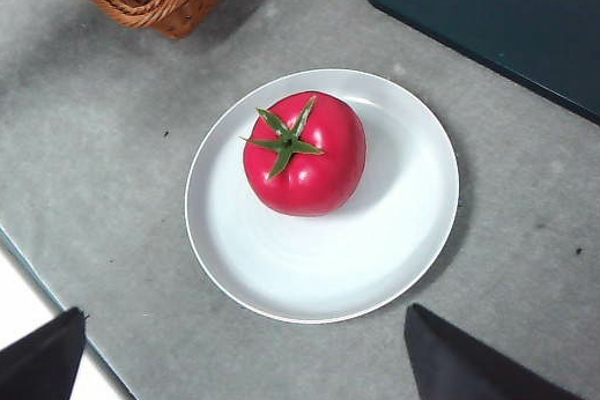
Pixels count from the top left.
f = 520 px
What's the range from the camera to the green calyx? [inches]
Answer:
12.4
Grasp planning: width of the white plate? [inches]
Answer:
7.2
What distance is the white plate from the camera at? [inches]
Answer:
13.5
